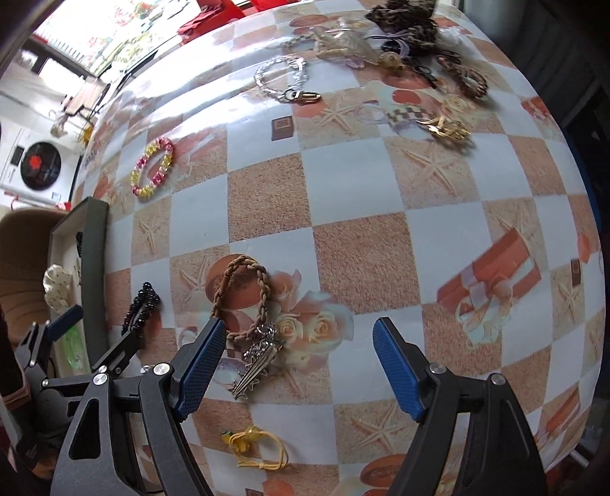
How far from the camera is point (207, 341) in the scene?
92 mm

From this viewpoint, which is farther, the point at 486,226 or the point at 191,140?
the point at 191,140

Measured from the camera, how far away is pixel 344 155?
0.164m

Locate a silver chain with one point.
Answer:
[282, 79]

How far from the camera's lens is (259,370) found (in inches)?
6.03

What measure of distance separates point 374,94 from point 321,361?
0.225 metres

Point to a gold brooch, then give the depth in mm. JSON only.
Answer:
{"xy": [446, 127], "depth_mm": 143}

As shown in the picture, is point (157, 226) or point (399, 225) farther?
point (157, 226)

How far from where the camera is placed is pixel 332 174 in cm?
16.4

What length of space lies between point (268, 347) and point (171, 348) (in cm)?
10.2

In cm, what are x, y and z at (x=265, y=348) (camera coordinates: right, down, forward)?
(-2.3, 6.2, 15.6)

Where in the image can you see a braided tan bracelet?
(244,293)

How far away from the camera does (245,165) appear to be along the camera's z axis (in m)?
0.184

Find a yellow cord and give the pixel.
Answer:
(255, 446)

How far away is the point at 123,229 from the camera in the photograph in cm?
22.1

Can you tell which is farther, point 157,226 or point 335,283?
point 157,226

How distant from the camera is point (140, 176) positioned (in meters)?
0.222

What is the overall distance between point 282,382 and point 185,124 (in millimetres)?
280

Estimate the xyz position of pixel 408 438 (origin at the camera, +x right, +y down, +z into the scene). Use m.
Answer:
(0.082, 0.135, 0.124)

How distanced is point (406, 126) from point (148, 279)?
0.898ft

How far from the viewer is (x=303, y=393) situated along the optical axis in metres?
0.150

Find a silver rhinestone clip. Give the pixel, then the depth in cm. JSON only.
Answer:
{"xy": [259, 359], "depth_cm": 15.5}
